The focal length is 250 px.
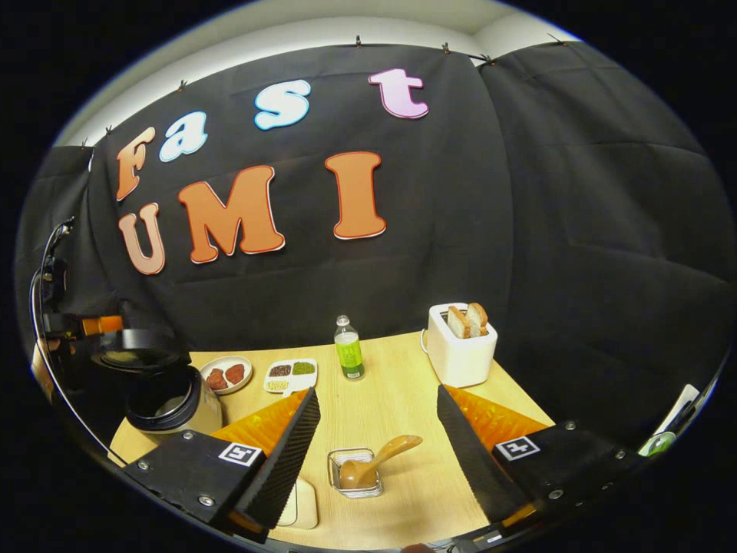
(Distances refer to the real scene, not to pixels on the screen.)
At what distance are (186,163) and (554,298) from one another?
1440 mm

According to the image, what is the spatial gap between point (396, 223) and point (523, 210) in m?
0.492

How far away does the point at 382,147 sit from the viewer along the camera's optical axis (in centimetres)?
69.4

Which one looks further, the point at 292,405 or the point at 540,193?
the point at 540,193

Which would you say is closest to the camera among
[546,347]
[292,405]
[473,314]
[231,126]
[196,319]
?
[292,405]

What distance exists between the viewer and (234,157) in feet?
2.157

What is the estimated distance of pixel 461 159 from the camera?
0.734 metres

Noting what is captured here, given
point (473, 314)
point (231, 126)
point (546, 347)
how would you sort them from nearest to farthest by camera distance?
point (473, 314), point (231, 126), point (546, 347)

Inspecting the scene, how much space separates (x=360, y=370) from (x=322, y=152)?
2.453 ft

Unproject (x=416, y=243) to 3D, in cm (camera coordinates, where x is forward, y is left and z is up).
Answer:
(79.6, -15.8, 12.3)

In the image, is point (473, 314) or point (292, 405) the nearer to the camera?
point (292, 405)

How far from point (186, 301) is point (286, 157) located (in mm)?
741

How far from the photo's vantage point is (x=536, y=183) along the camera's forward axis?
661 mm

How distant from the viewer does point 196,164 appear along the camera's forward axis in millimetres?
647

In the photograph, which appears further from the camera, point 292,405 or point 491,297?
point 491,297

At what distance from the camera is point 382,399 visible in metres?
0.529

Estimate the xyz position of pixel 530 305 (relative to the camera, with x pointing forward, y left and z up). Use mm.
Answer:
(781, -611, -120)

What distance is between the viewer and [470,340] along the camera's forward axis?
46.7 centimetres

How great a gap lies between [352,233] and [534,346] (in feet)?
2.712

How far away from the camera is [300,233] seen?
2.484 feet

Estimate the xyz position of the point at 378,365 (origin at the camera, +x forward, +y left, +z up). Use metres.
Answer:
(0.679, -0.028, -0.295)

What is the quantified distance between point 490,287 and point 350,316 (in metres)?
0.545

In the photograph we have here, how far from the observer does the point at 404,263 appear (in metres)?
0.812
